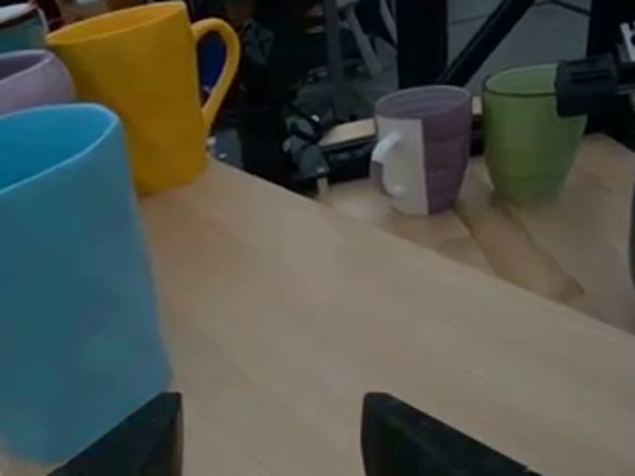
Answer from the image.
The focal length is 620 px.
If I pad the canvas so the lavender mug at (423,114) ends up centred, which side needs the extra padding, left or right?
right
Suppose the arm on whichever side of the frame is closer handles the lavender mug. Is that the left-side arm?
no
